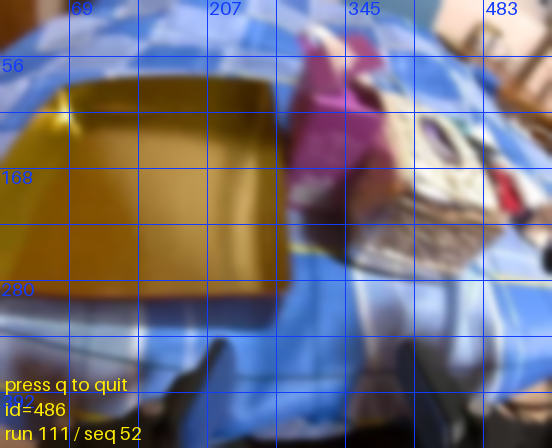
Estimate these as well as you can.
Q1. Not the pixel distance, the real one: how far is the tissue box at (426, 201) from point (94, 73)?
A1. 0.492 m

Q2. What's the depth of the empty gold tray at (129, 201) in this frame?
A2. 0.279 m

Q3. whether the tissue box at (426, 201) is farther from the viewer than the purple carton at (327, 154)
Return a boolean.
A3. false

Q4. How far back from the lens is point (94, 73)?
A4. 0.406 m

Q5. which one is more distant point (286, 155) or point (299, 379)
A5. point (286, 155)

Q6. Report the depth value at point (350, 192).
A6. 0.273 m

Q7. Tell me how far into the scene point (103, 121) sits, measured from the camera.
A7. 0.349 m

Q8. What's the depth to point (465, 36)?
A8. 1.183 m

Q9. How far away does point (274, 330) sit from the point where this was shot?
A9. 0.226 m

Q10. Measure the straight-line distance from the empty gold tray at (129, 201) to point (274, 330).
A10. 0.177 m

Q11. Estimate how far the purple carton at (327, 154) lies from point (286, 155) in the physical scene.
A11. 0.038 m

